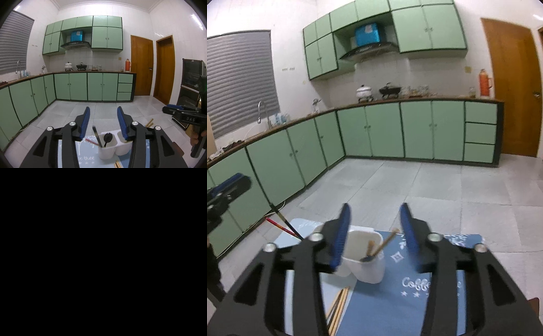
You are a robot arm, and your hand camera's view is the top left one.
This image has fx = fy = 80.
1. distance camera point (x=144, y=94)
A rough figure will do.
Around 2.6 meters.
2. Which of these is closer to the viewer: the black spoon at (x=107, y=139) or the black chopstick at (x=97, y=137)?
The black chopstick is in front.
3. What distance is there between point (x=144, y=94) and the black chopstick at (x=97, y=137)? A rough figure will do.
About 2.8 meters apart.
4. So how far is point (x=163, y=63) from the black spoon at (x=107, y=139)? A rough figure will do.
Best guess: 2.8 meters.
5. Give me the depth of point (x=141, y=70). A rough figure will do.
Point (x=141, y=70) sits about 2.4 meters away.
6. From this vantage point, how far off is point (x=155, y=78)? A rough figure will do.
2.3 meters, roughly.
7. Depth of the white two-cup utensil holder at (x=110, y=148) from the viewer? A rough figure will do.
Somewhere near 0.2 meters.
